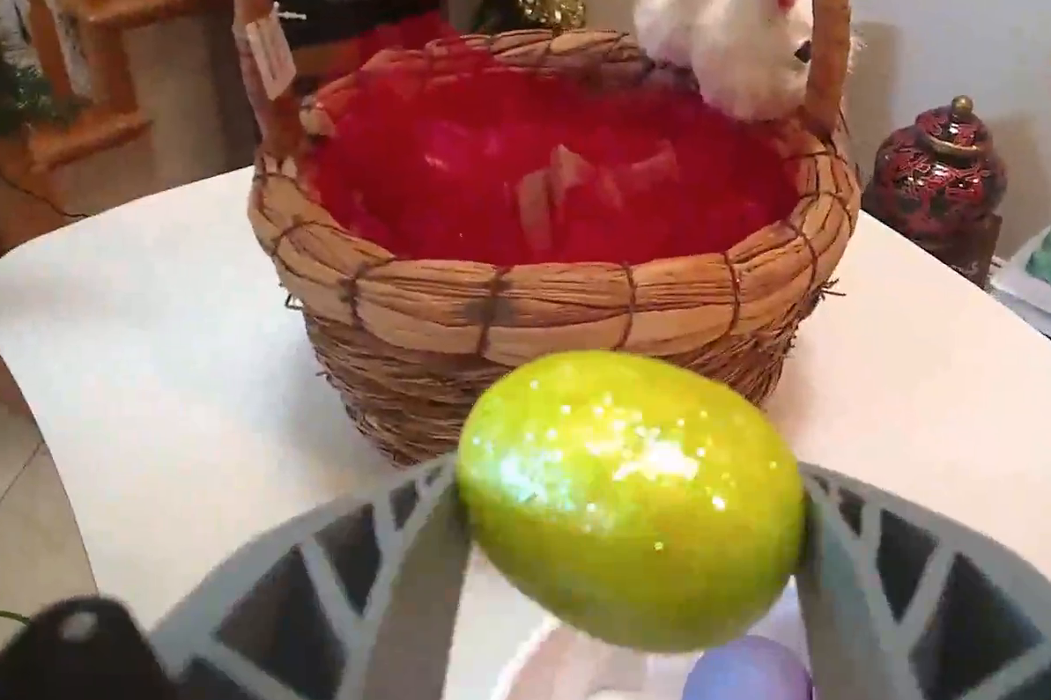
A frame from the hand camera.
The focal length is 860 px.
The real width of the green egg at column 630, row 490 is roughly 4.4 cm.
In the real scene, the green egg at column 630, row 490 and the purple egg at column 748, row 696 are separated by 17.6 cm, point to point.
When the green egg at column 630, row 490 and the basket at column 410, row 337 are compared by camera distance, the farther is the basket.
